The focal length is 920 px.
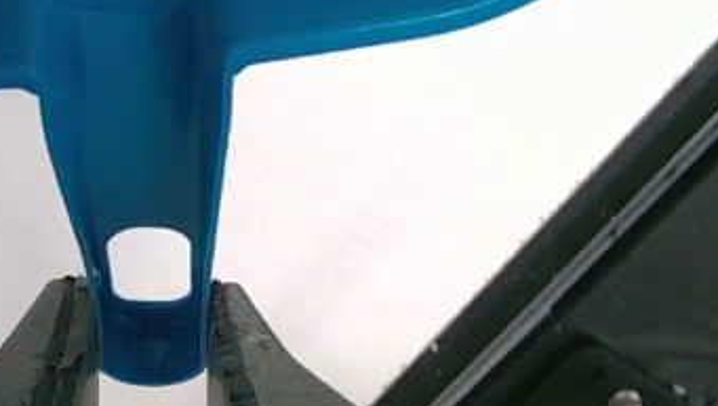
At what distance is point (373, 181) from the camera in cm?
36.3

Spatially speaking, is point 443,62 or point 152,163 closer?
point 152,163

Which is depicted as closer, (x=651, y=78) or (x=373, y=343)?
(x=651, y=78)

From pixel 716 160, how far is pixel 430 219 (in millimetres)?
111

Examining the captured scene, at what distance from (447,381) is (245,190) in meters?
0.134

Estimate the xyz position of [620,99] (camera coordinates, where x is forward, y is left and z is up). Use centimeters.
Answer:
(36.3, -9.4, 3.8)

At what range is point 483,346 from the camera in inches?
16.37

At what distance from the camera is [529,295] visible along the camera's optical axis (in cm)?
40.6

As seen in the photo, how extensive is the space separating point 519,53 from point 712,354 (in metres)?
0.164

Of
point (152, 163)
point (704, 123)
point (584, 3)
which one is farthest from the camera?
point (704, 123)

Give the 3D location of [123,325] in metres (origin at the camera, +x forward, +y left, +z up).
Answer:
(0.100, 0.026, -0.014)

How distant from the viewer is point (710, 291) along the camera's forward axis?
0.408 metres

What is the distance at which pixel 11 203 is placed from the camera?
0.344 meters

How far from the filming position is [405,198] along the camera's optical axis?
36.8 centimetres

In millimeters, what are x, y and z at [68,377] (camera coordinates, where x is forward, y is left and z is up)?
(104, 34, -21)

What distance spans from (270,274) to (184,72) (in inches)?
11.58

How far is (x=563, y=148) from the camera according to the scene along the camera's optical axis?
14.50 inches

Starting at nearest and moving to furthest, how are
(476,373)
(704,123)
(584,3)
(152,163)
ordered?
(152,163), (584,3), (704,123), (476,373)

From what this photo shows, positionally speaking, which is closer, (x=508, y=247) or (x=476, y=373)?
(x=508, y=247)

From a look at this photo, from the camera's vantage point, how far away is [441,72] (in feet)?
1.141

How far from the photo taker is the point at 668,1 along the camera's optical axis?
348mm

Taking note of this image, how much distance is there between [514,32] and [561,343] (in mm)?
142

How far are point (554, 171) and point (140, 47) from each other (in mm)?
304
